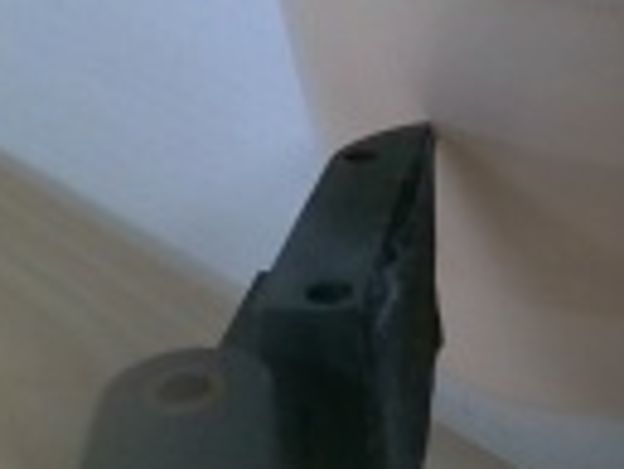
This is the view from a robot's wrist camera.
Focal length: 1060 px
the surface at 41,287 compared to the surface at 524,60, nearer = The surface at 524,60
the surface at 70,384 compared to the surface at 389,103, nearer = The surface at 389,103
estimated depth of the surface at 128,128 = 20.5 centimeters
the surface at 524,60–the surface at 389,103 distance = 1.9 centimeters
